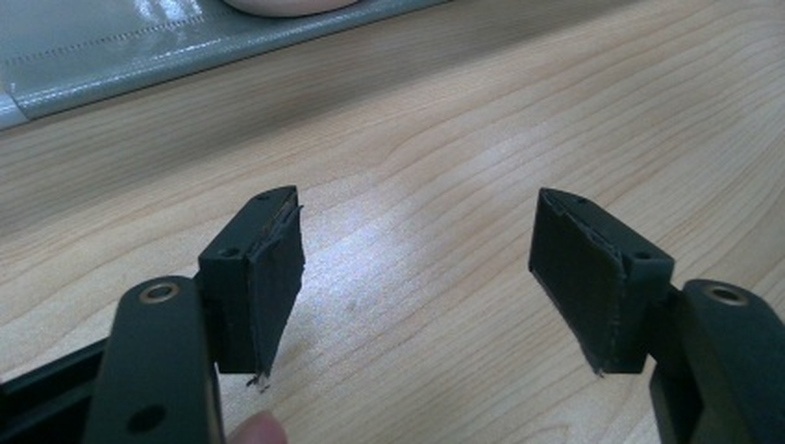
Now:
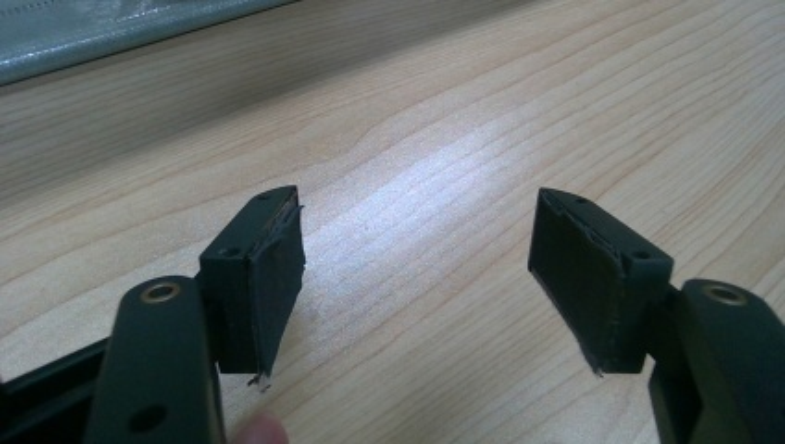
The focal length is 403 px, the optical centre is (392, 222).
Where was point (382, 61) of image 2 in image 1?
[409, 86]
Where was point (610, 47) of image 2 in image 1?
[613, 75]
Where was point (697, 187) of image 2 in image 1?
[693, 202]
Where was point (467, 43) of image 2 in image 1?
[484, 71]
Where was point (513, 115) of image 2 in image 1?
[526, 135]
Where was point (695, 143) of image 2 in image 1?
[692, 162]
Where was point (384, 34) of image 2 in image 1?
[410, 62]
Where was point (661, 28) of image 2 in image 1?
[660, 59]
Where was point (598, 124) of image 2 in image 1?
[603, 144]
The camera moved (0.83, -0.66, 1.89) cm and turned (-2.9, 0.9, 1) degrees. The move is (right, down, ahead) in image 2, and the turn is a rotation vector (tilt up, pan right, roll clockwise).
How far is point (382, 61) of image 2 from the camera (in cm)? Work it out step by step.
Same point in image 1: (409, 86)
Lens distortion: small
Corrected for the turn = (409, 86) rotated by (2.9, -0.9, -1) degrees = (400, 63)
Shift in x = 400 − 382 = 18 px
Pixels from centre = 400 − 392 = 8 px
Depth = (focal length × move right − pixels from centre × move ahead) / shift = (403 × 0.83 − 8 × 1.89) / 18 = (334.49 − 15.12) / 18 = 319.37 / 18 = 17.7 cm
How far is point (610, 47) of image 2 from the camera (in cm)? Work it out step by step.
Same point in image 1: (613, 75)
Lens distortion: small
Corrected for the turn = (613, 75) rotated by (2.9, -0.9, -1) degrees = (606, 49)
Shift in x = 606 − 610 = -4 px, too small to triangulate
Depth ≈ 20.9 cm
